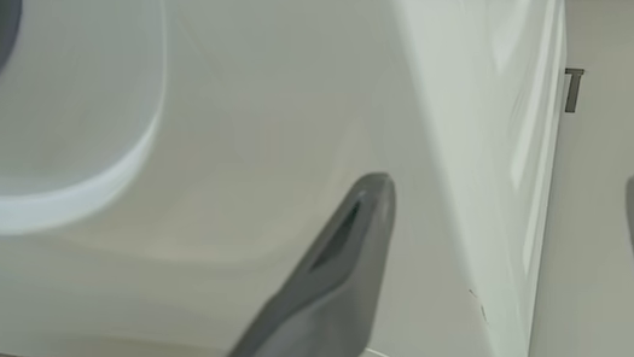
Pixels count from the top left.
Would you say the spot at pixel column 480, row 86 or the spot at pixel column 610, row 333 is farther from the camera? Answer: The spot at pixel column 610, row 333.
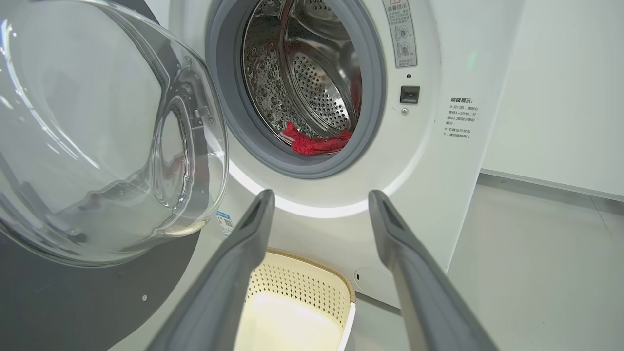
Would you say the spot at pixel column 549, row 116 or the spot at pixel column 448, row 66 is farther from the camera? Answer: The spot at pixel column 549, row 116.
